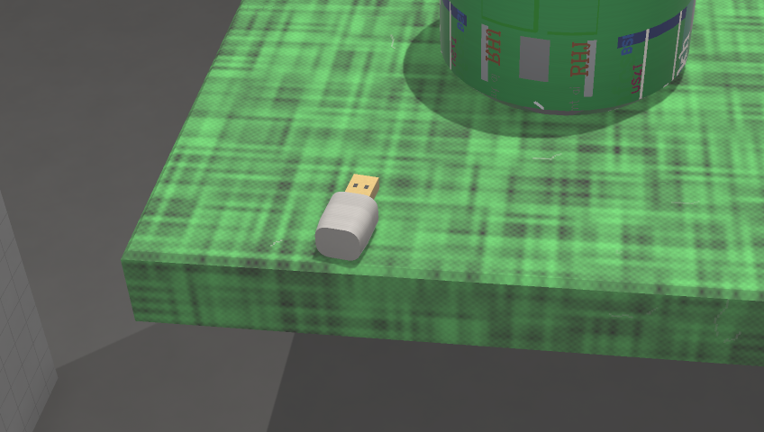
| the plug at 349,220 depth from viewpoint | 358 mm. |
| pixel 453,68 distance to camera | 427 mm. |
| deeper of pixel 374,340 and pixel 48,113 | Pixel 48,113. |
